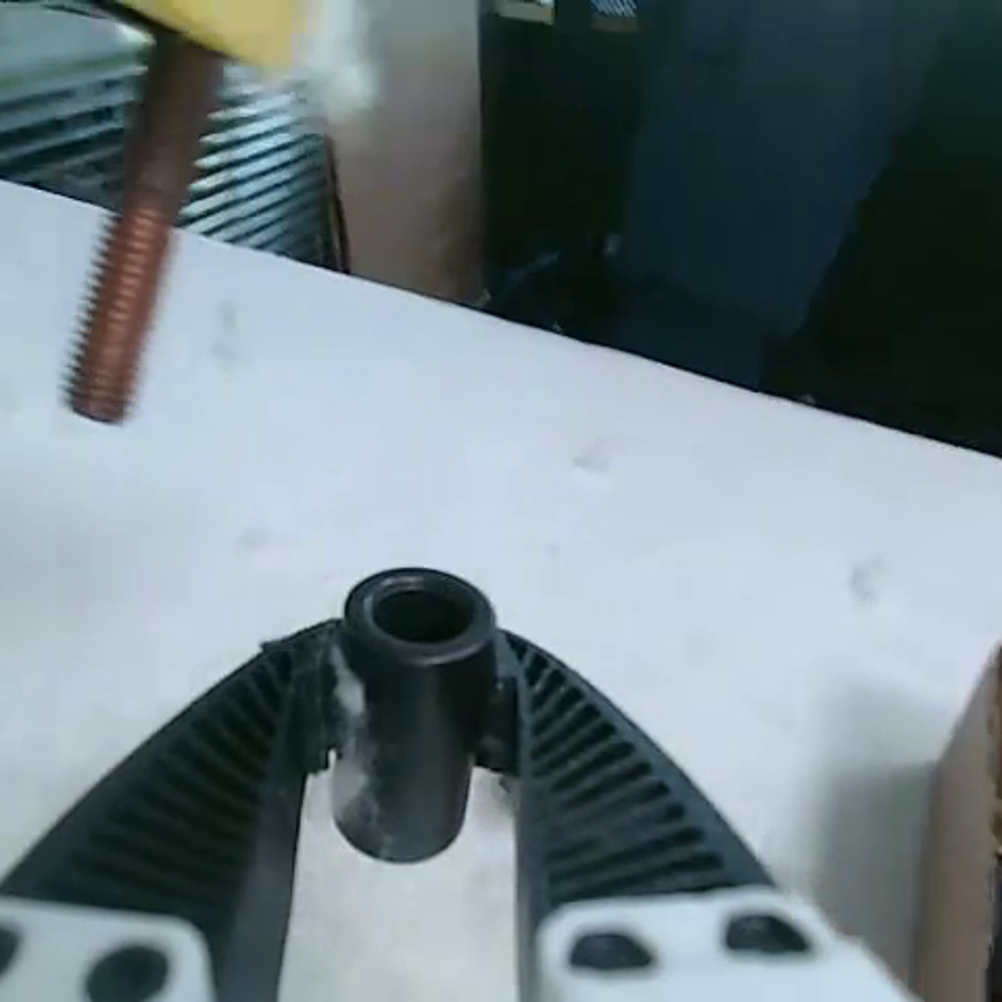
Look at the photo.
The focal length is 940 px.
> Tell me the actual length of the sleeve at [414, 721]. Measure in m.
Approx. 0.041 m
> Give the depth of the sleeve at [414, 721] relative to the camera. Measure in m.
Approx. 0.117 m
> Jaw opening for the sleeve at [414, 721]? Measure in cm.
Approx. 2.0 cm
